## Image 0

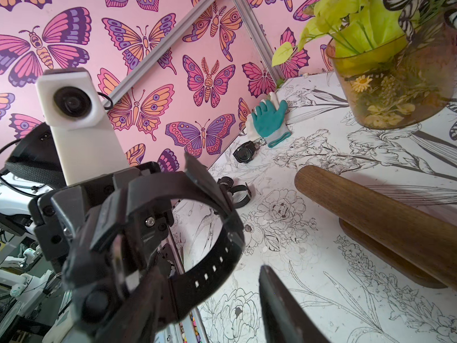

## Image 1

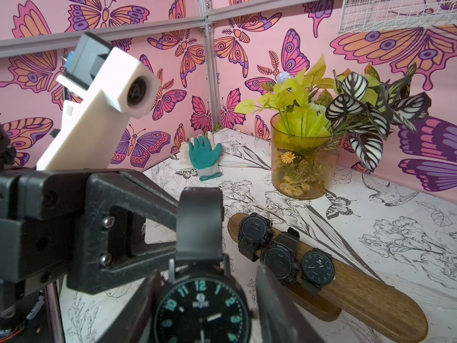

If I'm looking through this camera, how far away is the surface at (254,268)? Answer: 37.1 cm
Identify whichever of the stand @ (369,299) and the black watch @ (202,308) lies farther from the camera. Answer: the stand
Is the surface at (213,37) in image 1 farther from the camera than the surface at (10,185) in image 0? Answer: yep
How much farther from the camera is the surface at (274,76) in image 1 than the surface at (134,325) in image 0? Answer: 58.7 cm
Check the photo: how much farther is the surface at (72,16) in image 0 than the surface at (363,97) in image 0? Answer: 11.0 cm
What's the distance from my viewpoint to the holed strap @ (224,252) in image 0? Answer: 11.0 cm
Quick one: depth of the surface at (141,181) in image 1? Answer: 12.7 cm
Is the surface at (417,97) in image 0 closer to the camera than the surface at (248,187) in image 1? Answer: yep
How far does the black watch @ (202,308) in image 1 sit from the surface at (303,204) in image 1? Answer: 45.7 cm
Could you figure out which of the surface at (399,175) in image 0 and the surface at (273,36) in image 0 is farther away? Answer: the surface at (273,36) in image 0
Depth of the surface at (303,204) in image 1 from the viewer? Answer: 48.8 cm
